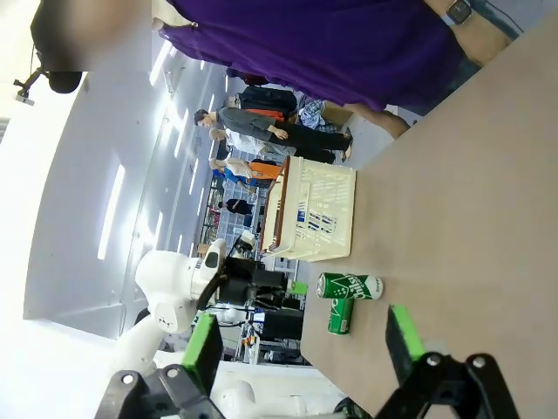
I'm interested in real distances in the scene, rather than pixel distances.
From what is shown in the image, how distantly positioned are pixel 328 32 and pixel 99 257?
11.757ft

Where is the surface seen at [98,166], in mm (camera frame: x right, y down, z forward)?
(-1900, -520, 2889)

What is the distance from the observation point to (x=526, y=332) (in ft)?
0.846

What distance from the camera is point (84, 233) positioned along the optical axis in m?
2.811

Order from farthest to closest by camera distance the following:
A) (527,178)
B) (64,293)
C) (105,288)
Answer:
(105,288) → (64,293) → (527,178)

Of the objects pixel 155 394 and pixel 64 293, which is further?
pixel 64 293

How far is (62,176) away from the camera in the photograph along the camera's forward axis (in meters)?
2.259

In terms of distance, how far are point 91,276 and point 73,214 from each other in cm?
87.6

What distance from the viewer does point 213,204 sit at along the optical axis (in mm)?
5396

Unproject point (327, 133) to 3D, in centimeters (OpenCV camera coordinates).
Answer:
(50.5, -88.1, 323.8)

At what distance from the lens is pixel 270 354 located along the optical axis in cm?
436.5

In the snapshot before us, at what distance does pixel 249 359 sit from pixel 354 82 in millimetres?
3375

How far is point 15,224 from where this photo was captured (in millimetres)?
1735

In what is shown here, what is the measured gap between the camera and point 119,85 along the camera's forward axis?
2873mm

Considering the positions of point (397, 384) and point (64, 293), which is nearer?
point (397, 384)

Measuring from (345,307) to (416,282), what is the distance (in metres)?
0.262

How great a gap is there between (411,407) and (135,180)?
4.371 m

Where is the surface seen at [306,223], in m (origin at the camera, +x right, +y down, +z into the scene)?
(0.070, 0.019, 0.822)

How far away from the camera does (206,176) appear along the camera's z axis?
5532mm

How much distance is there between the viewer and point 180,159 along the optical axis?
17.875 ft

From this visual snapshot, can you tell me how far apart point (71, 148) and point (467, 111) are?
9.524ft

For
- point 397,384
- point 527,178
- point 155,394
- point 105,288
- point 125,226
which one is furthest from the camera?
point 125,226

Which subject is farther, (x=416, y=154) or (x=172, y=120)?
(x=172, y=120)
